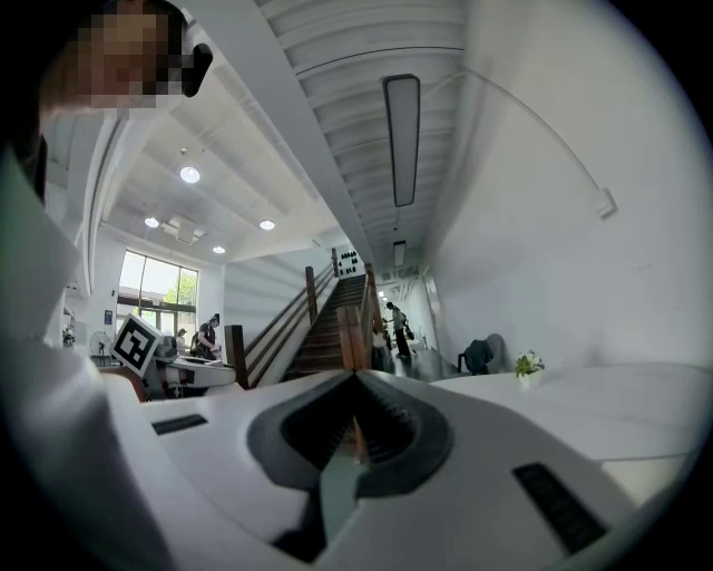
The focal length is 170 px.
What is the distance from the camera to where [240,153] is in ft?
10.315

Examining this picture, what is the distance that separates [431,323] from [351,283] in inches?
105.38

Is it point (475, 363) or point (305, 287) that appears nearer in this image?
point (475, 363)

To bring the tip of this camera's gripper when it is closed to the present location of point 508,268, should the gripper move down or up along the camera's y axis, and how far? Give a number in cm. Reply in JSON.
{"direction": "up", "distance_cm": 18.6}

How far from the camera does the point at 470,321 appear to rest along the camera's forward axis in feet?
6.112

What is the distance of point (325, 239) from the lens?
6708mm

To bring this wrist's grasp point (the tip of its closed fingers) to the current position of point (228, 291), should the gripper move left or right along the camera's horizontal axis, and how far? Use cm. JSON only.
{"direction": "left", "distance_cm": 157.9}

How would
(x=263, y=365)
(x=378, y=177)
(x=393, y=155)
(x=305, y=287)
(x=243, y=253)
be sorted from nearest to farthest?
(x=393, y=155) < (x=378, y=177) < (x=263, y=365) < (x=305, y=287) < (x=243, y=253)

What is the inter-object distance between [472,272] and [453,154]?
124.9 centimetres

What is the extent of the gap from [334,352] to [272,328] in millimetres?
1068

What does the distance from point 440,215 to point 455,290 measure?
1.111 meters

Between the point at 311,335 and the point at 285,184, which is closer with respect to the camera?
the point at 311,335

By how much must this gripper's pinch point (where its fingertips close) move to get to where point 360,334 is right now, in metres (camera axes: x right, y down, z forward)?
(0.013, 0.317, 1.152)

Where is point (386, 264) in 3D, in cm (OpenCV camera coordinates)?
(73.5, -58.6, 458.7)

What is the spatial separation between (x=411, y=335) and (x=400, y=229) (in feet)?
10.666

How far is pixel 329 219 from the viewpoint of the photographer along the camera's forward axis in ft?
20.586

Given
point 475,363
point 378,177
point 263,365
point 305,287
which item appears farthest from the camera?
point 305,287

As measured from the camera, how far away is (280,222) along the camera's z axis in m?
6.035

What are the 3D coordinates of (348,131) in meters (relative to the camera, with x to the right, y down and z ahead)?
(-0.094, -1.278, 1.088)

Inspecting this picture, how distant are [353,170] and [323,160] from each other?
0.420 metres

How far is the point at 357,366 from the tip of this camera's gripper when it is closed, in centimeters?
124.0

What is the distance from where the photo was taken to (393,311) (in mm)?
4936

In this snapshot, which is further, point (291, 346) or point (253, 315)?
point (291, 346)

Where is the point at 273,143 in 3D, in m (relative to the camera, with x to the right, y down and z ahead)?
(-2.162, -3.584, 3.170)

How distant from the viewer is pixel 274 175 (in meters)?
4.130

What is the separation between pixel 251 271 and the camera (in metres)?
2.195

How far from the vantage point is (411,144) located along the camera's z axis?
95.8cm
